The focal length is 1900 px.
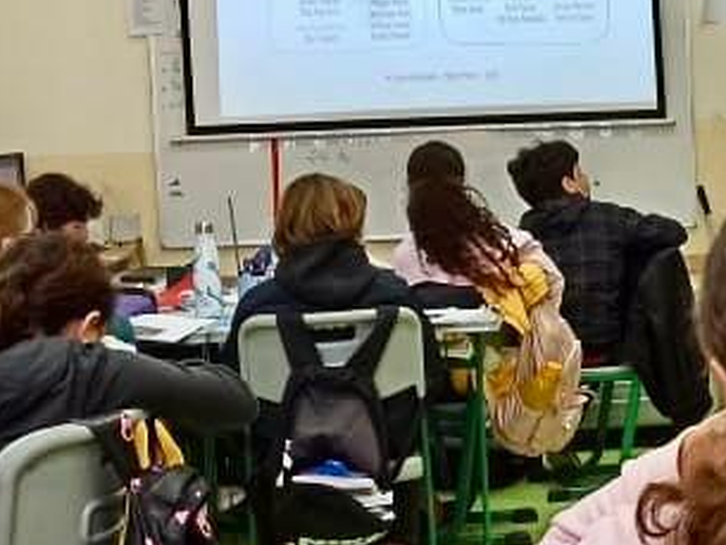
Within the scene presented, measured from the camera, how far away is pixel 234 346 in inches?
175

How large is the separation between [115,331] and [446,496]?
106cm

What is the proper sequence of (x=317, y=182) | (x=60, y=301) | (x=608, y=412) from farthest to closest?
(x=608, y=412)
(x=317, y=182)
(x=60, y=301)

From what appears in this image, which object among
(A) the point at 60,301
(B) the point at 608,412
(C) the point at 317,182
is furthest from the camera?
(B) the point at 608,412

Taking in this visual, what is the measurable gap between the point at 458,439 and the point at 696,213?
2277 millimetres

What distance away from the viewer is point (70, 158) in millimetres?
7311

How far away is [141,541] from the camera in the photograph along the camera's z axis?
7.96ft

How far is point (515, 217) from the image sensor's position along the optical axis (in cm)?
704

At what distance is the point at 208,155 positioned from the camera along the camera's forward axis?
7168 millimetres

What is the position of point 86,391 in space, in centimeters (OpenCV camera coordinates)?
(-42, 19, 312)

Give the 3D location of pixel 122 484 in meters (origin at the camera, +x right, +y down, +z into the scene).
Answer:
(-0.30, 0.27, 2.57)

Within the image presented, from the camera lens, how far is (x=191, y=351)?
5196 mm

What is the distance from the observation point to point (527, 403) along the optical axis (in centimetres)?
475

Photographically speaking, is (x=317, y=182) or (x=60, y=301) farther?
(x=317, y=182)

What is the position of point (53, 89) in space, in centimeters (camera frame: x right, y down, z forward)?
(-110, -67, 733)

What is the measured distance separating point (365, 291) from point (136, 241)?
9.27ft

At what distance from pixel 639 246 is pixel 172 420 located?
7.63ft

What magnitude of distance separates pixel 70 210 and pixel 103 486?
3.32 meters

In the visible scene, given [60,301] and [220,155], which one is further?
[220,155]

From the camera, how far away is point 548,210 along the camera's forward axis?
544 centimetres

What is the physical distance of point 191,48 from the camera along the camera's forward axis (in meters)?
7.14

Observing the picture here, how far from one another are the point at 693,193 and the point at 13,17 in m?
2.55
